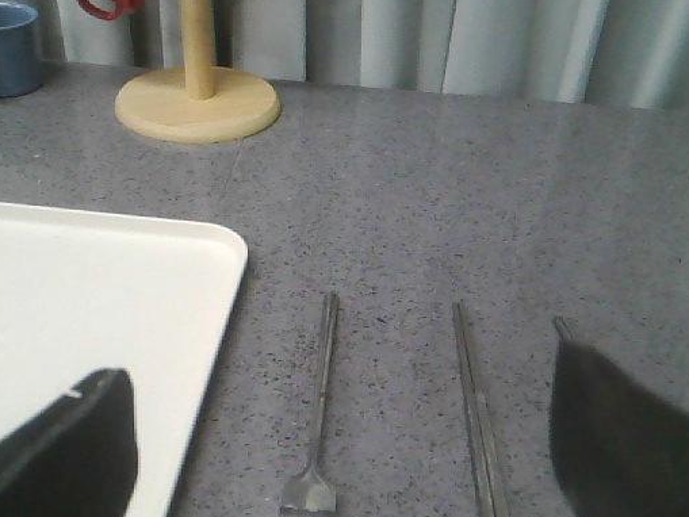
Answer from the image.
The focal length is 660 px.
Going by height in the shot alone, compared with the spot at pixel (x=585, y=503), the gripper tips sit higher.
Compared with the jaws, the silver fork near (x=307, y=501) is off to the left.
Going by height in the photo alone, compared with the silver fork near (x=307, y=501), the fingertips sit higher.
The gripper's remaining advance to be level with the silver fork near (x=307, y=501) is 140 millimeters.
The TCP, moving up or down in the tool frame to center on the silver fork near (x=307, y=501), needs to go 148 millimeters down.
